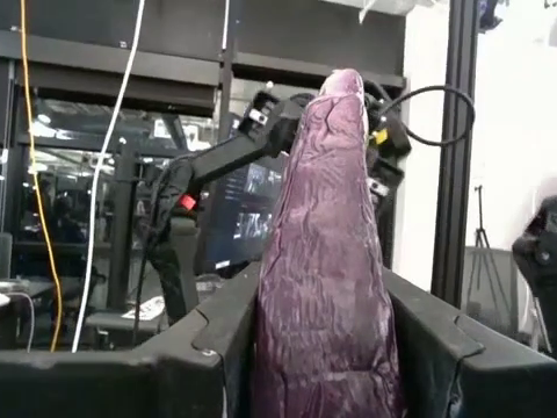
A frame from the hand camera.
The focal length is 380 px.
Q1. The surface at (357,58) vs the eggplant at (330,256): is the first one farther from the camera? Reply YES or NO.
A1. YES.

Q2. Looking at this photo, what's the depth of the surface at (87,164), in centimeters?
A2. 319.3 centimeters.

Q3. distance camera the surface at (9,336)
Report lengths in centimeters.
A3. 174.2 centimeters.

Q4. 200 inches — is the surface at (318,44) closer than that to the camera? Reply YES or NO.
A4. YES.

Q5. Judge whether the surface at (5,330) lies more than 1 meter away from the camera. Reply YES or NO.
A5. YES.

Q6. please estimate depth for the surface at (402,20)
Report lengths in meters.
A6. 3.258 meters.

